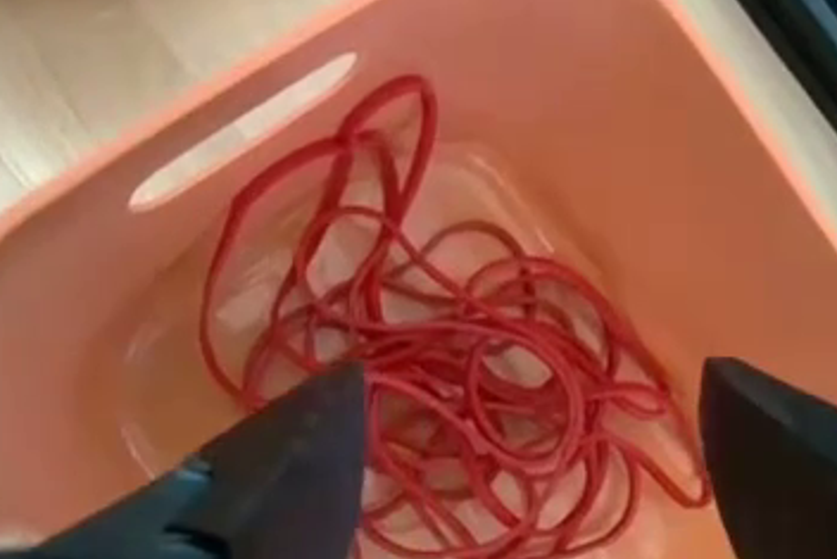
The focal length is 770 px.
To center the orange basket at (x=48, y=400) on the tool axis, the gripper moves 8.9 cm left and 2.0 cm down.
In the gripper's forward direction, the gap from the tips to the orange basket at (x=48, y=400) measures 3.3 cm.
